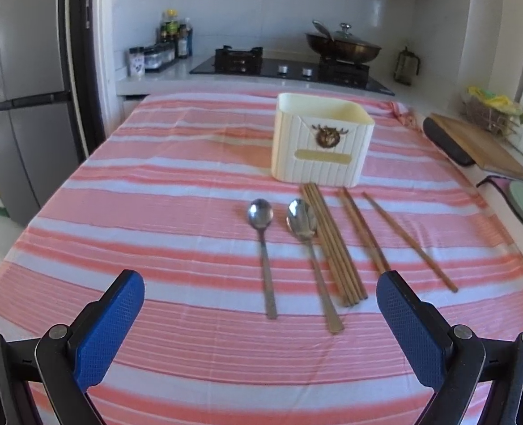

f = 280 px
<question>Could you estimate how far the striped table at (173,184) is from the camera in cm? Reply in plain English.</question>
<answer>The depth at the striped table at (173,184) is 44.1 centimetres.</answer>
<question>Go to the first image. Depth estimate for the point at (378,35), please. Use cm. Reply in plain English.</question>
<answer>From where the picture was taken, the point at (378,35) is about 109.8 centimetres away.</answer>
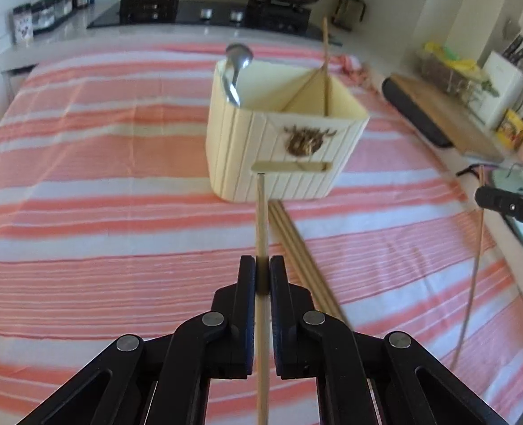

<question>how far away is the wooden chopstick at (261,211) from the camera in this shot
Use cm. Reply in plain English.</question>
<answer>The wooden chopstick at (261,211) lies at roughly 15.3 centimetres from the camera.</answer>
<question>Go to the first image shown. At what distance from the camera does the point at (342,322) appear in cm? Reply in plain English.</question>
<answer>The distance from the camera to the point at (342,322) comes out to 27.2 centimetres.</answer>
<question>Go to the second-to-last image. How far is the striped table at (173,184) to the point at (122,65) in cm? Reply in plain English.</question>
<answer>The 3D distance between the striped table at (173,184) and the point at (122,65) comes to 67.4 centimetres.</answer>
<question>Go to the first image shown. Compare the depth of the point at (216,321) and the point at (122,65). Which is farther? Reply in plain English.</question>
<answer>Out of the point at (216,321) and the point at (122,65), the one further from the camera is the point at (122,65).</answer>
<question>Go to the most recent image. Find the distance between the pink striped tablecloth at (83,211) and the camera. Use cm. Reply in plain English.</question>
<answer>The depth at the pink striped tablecloth at (83,211) is 26.1 centimetres.</answer>
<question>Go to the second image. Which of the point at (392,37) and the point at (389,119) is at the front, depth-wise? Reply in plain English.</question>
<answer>Between the point at (392,37) and the point at (389,119), the lens is nearest to the point at (389,119).</answer>
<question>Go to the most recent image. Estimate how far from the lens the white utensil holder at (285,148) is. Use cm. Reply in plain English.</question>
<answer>Relative to the camera, the white utensil holder at (285,148) sits at a depth of 26.8 centimetres.</answer>
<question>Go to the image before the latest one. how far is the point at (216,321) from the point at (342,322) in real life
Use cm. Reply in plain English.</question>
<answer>The segment joining the point at (342,322) and the point at (216,321) has a length of 13.3 centimetres.</answer>
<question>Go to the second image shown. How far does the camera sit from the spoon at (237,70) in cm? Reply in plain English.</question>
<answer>The spoon at (237,70) sits 29.9 centimetres from the camera.</answer>
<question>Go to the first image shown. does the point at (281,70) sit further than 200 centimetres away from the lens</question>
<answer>no</answer>
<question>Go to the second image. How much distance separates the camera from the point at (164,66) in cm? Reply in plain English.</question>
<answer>The camera sees the point at (164,66) at a depth of 49.1 centimetres.</answer>
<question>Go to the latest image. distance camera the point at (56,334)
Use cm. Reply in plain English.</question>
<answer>Seen from the camera, the point at (56,334) lies at a depth of 17.9 centimetres.</answer>
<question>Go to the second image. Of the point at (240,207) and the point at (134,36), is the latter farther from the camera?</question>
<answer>yes</answer>
